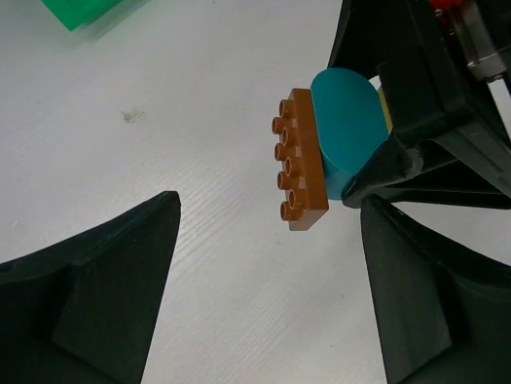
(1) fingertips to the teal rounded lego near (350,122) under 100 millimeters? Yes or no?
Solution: yes
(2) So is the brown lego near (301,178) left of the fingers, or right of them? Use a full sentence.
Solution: With respect to the fingers, the brown lego near (301,178) is located on the right.
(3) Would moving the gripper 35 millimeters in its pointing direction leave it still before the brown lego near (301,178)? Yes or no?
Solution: no
